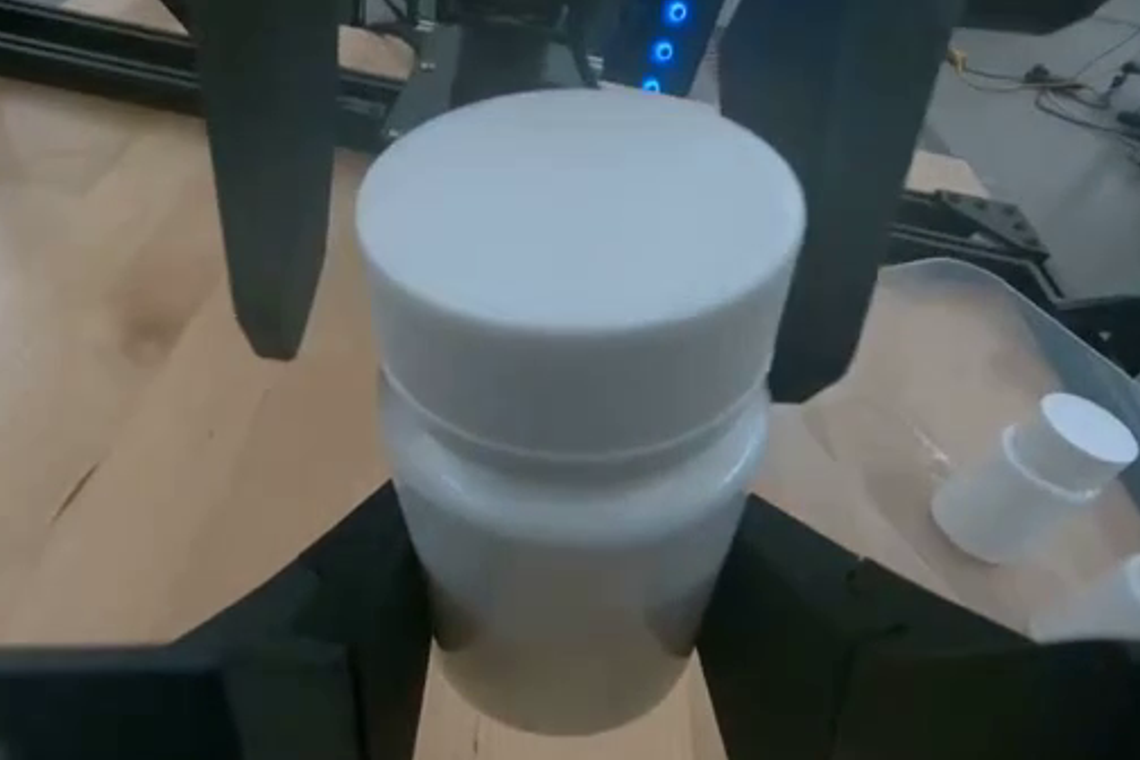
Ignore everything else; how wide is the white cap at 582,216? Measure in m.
0.033 m, roughly.
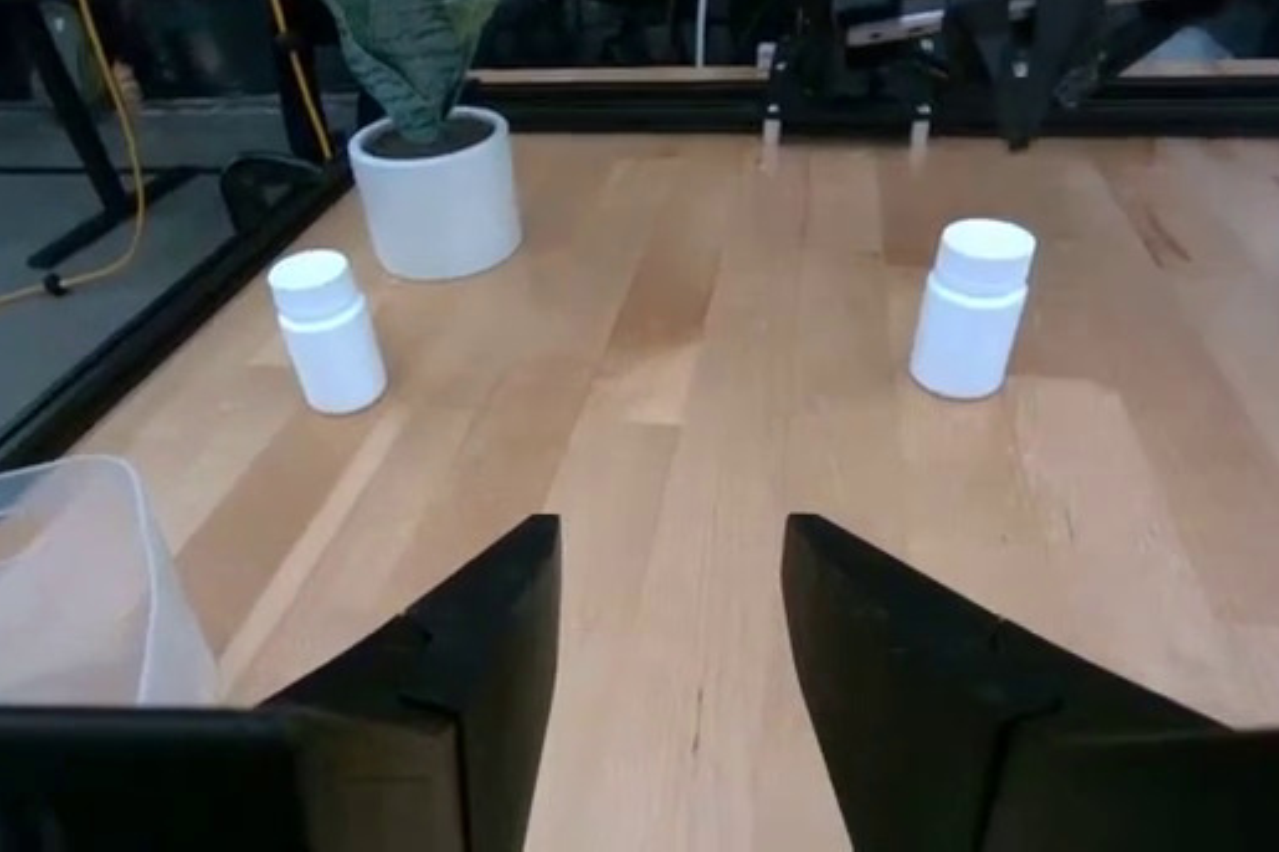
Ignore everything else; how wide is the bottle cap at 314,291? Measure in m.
0.034 m, roughly.
